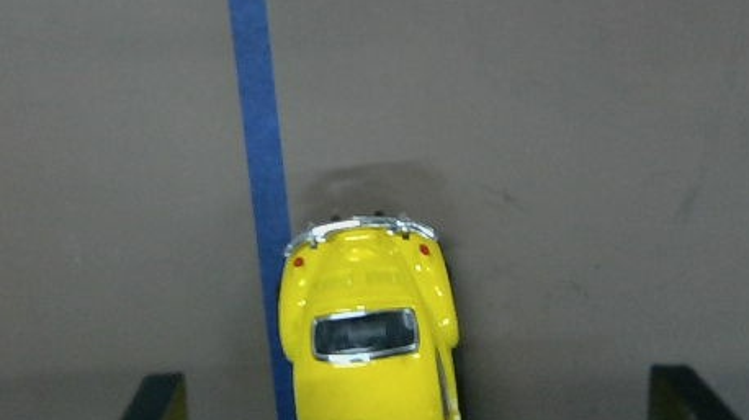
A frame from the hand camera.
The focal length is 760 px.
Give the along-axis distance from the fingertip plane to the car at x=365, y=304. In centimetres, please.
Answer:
2.6 cm
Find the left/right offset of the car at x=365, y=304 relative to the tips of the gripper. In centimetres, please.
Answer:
left 1.0 cm
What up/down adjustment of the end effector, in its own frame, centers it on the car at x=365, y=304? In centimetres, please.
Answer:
up 0.9 cm
